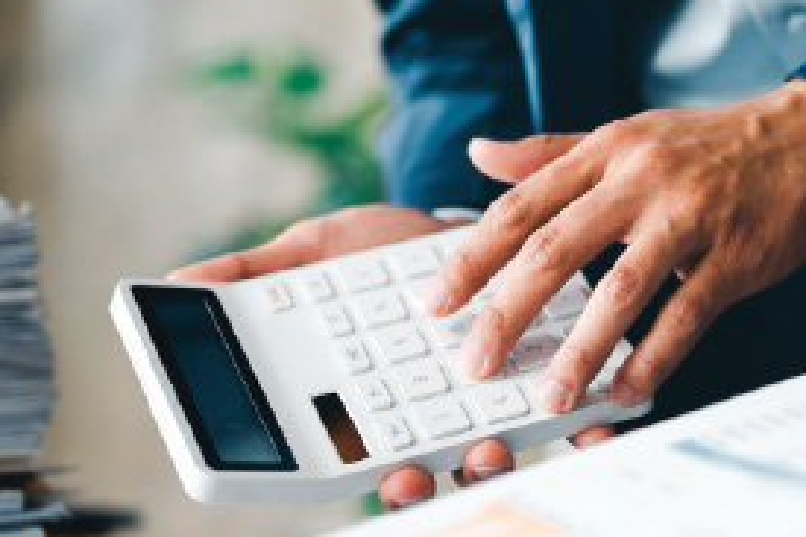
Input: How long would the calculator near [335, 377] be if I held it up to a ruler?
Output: 0.194m.
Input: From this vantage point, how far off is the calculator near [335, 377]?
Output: The depth is 0.600m.
